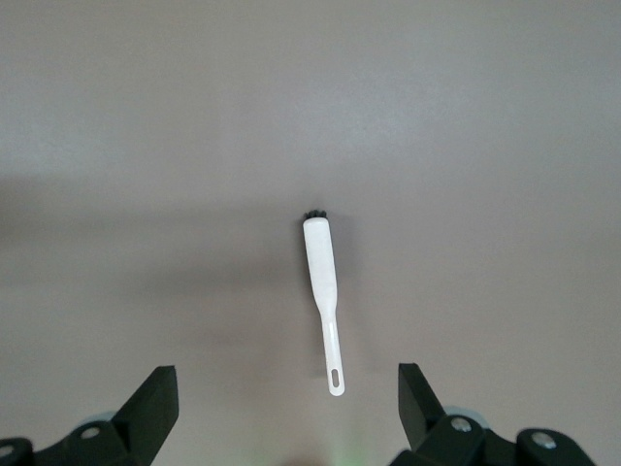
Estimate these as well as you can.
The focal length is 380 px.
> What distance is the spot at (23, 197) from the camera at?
Approx. 597 mm.
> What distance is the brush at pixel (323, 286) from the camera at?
Approx. 587 mm.
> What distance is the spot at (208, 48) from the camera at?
Approx. 550 mm.
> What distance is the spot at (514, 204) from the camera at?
Approx. 600 mm.
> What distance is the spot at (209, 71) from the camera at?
Approx. 557 mm.
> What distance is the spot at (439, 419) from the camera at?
Approx. 114 mm.
